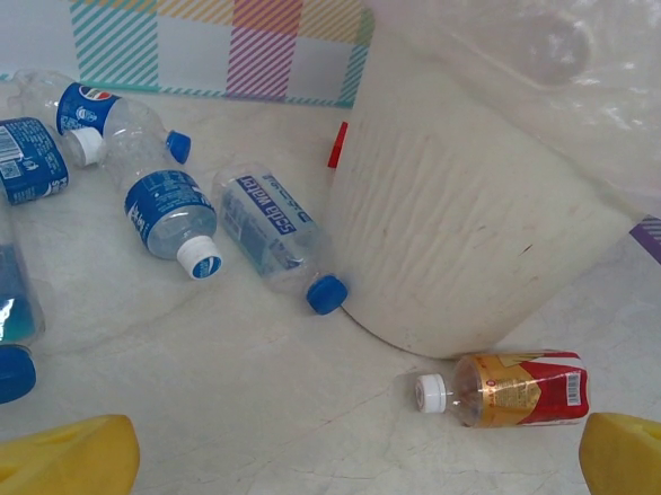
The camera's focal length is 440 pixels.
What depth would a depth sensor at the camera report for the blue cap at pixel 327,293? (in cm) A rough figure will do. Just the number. 36
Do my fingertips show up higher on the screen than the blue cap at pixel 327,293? no
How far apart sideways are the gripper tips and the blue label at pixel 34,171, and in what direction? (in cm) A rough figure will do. left by 25
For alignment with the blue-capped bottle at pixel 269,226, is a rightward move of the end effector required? no
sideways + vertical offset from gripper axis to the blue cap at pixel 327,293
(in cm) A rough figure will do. left by 2, down by 10
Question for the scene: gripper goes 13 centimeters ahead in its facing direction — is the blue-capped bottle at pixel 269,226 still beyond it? yes
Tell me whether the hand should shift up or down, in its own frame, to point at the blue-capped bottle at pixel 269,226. down
